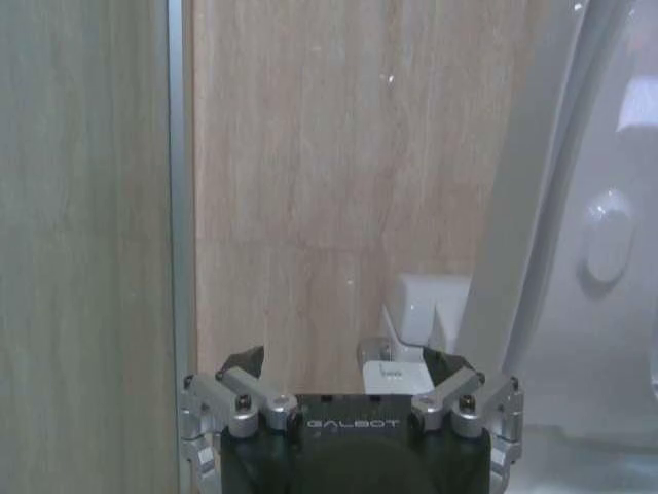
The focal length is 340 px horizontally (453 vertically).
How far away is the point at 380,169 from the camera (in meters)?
0.629

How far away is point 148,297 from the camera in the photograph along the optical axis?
1.992ft

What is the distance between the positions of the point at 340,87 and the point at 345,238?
20.6 cm

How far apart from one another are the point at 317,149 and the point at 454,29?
0.296m

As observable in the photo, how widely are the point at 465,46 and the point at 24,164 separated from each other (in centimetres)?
80.5

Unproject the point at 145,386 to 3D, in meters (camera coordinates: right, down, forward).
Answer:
(-0.339, 0.184, 0.614)

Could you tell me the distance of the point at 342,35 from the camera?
0.597 meters

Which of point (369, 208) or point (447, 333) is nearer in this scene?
point (447, 333)

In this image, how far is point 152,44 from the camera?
577mm

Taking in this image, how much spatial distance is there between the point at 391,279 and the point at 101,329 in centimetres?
55.0

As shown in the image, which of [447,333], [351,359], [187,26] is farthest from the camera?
[351,359]

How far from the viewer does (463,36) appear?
602 mm

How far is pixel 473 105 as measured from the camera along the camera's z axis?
620 millimetres

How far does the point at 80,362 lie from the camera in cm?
62.2

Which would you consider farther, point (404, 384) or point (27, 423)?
point (27, 423)

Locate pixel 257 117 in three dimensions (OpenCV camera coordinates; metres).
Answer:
(-0.132, -0.182, 0.606)

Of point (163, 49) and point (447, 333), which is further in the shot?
point (163, 49)

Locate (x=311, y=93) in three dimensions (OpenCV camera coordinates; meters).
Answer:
(-0.036, -0.216, 0.605)

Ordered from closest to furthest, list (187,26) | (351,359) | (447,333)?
1. (447,333)
2. (187,26)
3. (351,359)

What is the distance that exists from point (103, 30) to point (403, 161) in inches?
21.88

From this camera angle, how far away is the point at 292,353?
26.27 inches

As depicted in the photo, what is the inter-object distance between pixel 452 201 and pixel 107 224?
0.642 metres

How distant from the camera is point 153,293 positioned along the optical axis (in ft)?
1.989
